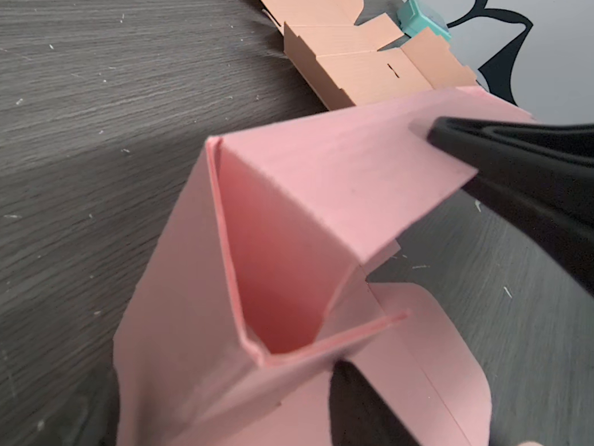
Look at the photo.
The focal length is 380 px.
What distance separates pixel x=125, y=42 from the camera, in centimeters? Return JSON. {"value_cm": 21.2}
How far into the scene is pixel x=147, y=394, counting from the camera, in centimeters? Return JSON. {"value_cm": 10.4}
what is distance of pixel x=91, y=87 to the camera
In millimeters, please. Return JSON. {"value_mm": 182}
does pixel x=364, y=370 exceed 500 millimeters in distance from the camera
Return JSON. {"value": false}
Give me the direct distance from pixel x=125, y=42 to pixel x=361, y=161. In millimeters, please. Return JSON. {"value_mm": 191}
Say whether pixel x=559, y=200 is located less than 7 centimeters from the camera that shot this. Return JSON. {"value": false}
